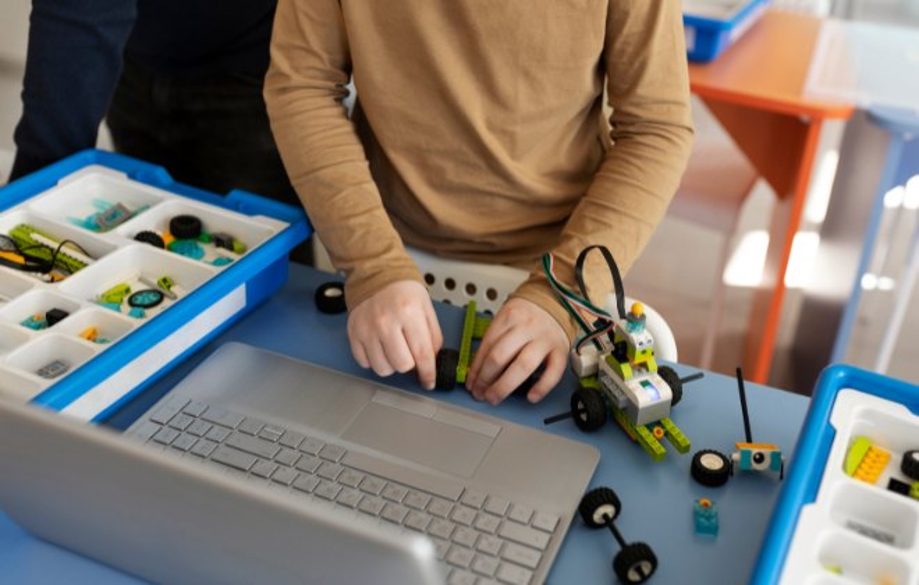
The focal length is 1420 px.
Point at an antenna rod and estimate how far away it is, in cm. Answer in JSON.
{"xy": [744, 406], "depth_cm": 108.1}
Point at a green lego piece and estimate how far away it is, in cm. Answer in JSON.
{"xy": [465, 343], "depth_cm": 115.2}
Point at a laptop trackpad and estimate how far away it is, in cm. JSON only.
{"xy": [421, 438], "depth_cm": 106.9}
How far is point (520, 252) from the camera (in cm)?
132.3
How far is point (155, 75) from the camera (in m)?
1.485
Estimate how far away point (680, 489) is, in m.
1.042
